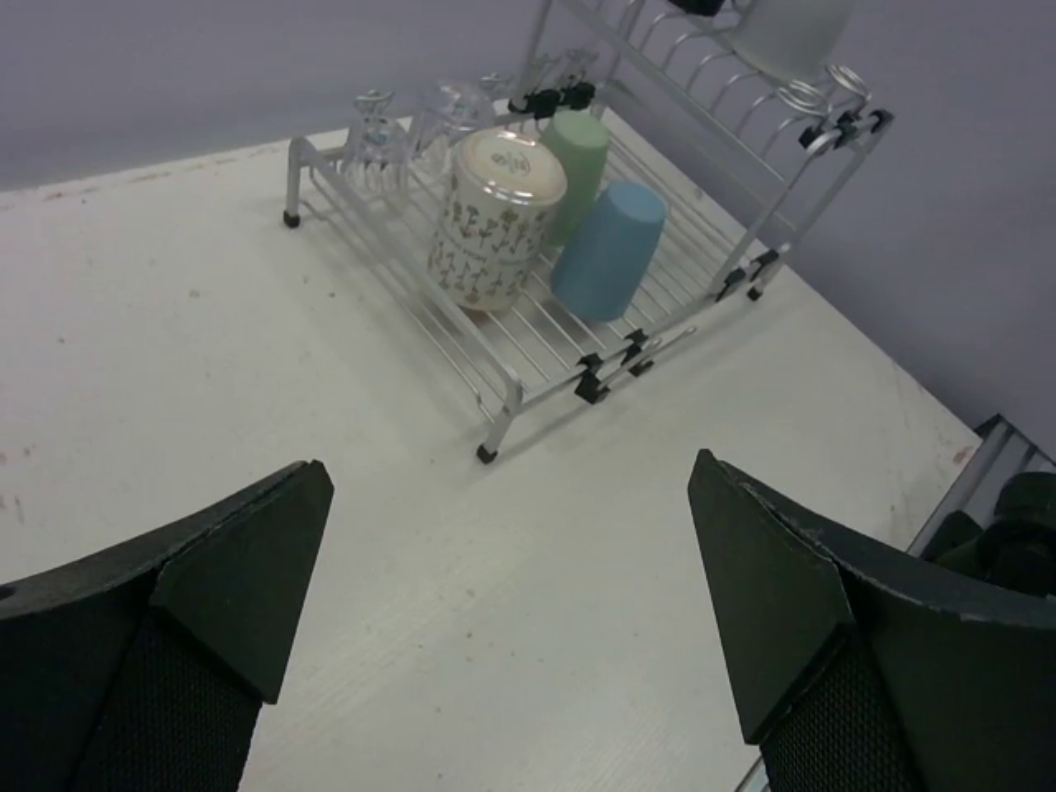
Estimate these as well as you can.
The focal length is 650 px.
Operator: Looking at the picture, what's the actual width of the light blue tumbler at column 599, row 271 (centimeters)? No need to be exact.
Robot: roughly 7 cm
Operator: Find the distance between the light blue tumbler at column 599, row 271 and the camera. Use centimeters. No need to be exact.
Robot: roughly 54 cm
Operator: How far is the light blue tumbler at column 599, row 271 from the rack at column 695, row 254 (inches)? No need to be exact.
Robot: roughly 11 in
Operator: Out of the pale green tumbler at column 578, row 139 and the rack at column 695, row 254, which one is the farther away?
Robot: the rack
